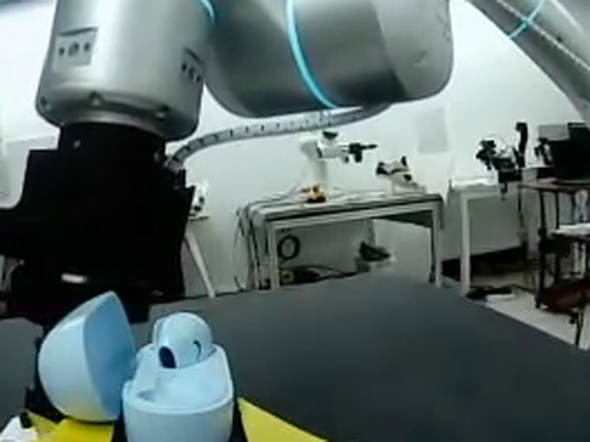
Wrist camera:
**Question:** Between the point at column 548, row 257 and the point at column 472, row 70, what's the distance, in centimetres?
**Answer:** Approximately 152 cm

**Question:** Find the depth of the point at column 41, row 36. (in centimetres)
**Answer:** Approximately 280 cm

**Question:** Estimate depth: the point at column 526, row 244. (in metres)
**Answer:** Approximately 3.47 m

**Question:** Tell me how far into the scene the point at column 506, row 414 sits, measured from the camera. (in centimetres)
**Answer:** Approximately 31 cm

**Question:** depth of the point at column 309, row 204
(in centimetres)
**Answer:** Approximately 250 cm

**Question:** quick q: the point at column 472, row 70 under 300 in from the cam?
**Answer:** Yes

